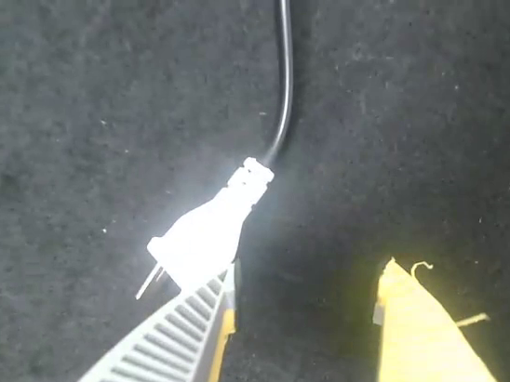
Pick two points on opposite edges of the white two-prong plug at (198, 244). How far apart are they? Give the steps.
True span: about 5.3 cm
Edge pixels: (136, 297), (266, 188)
Apparent span = sqrt((266 - 136)^2 + (297 - 188)^2) = 170 px
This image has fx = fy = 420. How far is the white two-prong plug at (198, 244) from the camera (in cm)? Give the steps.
Depth = focal length * true span / apparent span = 420 * 5.3 / 170 = 13.1 cm
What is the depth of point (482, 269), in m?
0.132
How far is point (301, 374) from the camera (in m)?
0.141
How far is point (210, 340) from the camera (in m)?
0.096
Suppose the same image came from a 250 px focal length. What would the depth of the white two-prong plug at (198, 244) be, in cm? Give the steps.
Depth = focal length * true span / apparent span = 250 * 5.3 / 170 = 7.8 cm
